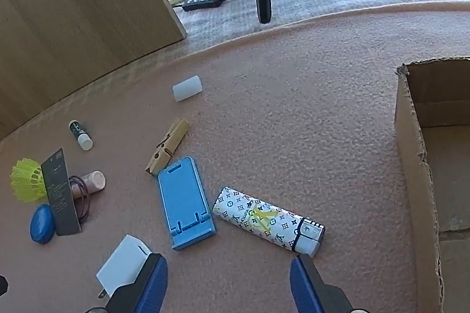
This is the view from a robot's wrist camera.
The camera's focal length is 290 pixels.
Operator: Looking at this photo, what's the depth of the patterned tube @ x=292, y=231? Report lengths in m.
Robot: The patterned tube @ x=292, y=231 sits about 0.181 m away.
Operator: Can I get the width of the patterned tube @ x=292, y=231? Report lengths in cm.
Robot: Something like 2.3 cm.
